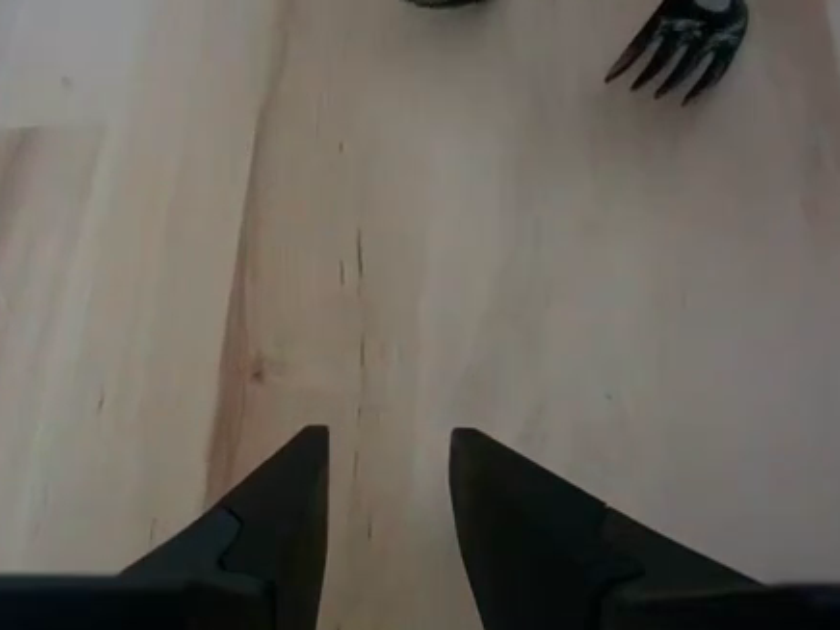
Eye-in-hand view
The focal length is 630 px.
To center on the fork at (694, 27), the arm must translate right.
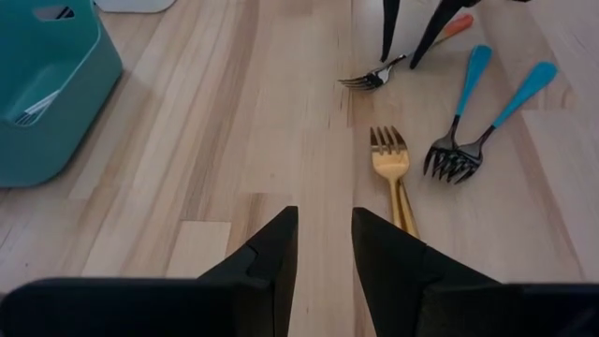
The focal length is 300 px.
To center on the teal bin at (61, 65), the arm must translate left.
